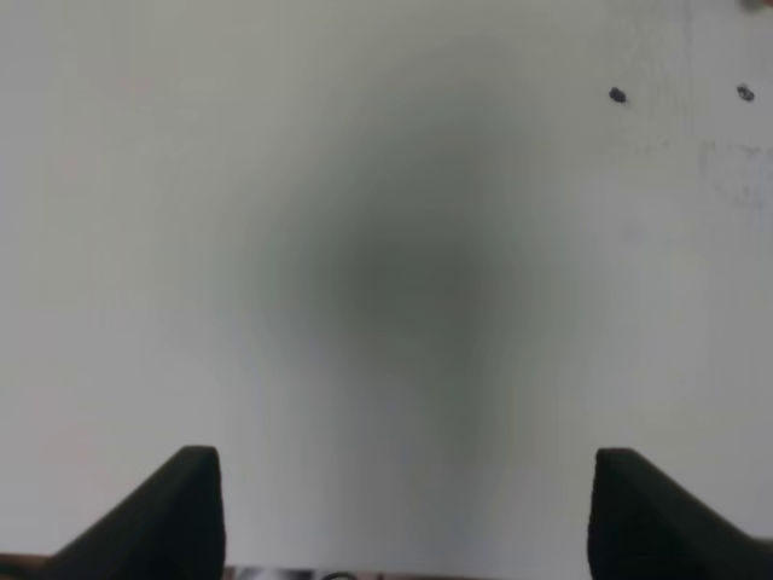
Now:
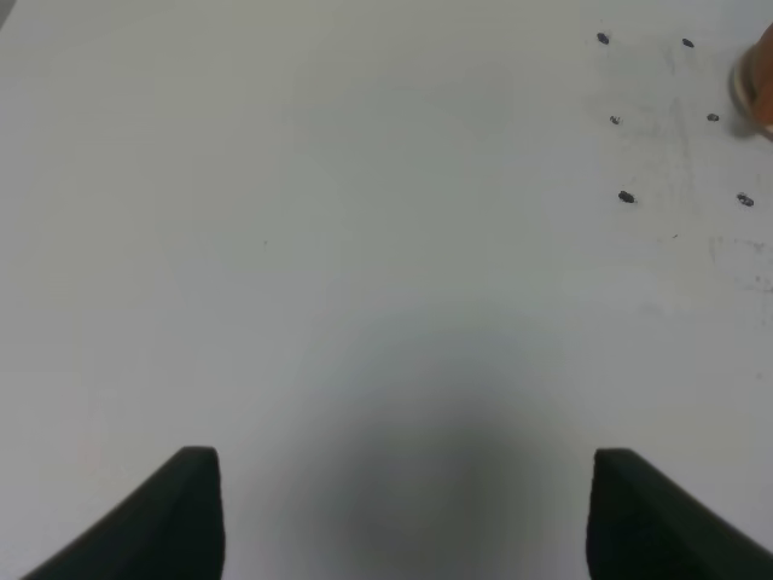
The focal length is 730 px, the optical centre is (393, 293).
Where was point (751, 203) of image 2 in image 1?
[751, 97]
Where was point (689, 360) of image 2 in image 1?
[665, 288]
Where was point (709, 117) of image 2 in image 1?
out of view
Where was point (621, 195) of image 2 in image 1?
[612, 93]
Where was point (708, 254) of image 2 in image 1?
[698, 163]
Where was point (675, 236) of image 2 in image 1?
[666, 143]
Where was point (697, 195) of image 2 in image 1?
[694, 89]
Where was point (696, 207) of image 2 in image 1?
[691, 105]
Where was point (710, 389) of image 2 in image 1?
[684, 318]
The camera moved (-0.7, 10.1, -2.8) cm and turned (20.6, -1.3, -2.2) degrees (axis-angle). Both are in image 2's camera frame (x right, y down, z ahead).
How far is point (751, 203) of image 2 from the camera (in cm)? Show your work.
Same point in image 1: (751, 97)
Lens distortion: small
Corrected for the turn = (751, 97) rotated by (-20.6, 1.3, 2.2) degrees = (764, 377)
Disparity in y = 377 − 203 = 174 px
Pixels from centre = 377 − 293 = 84 px
Depth = (focal length × move down − pixels from centre × move ahead) / disparity = (730 × 10.1 − 84 × (-2.8)) / 174 = (7373 − (-235.2)) / 174 = 7608.2 / 174 = 43.7 cm
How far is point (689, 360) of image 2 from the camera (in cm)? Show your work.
Same point in image 1: (665, 288)
Lens distortion: small
Corrected for the turn = (665, 288) rotated by (-20.6, 1.3, 2.2) degrees = (698, 575)
Disparity in y = 575 − 360 = 215 px
Pixels from centre = 575 − 293 = 282 px
Depth = (focal length × move down − pixels from centre × move ahead) / disparity = (730 × 10.1 − 282 × (-2.8)) / 215 = (7373 − (-789.6)) / 215 = 8162.6 / 215 = 38.0 cm
